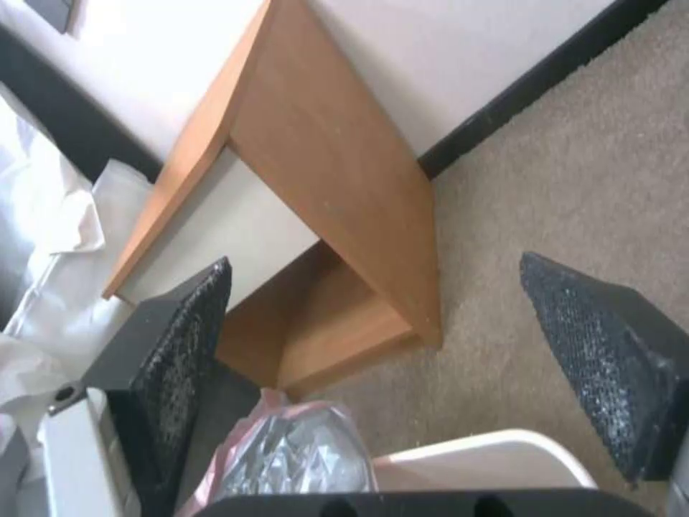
1. Estimate the distance between the camera and pixel (21, 138). Measure in cm. A rough figure will do.
about 66 centimeters
2. How far would I have to move to get from pixel (419, 115) to pixel (598, 117) in a straight line, in cm? A rough figure will do.
about 32 centimeters
3. From the camera's point of view, is pixel (469, 108) or pixel (664, 303) farther away?
pixel (469, 108)
4. pixel (479, 464) further from lens than pixel (315, 113)
Reply YES or NO.
NO
